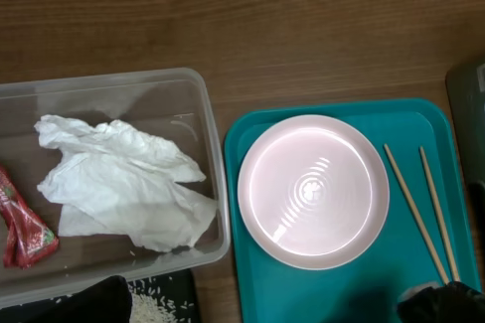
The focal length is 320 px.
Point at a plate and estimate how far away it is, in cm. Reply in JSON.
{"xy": [312, 188], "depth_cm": 40.4}
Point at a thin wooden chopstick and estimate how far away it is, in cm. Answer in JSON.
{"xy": [392, 160], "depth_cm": 43.2}
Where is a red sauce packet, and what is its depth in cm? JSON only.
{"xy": [32, 240], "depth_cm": 33.3}
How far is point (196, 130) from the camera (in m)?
0.396
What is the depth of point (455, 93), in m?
0.451
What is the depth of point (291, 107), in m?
0.408
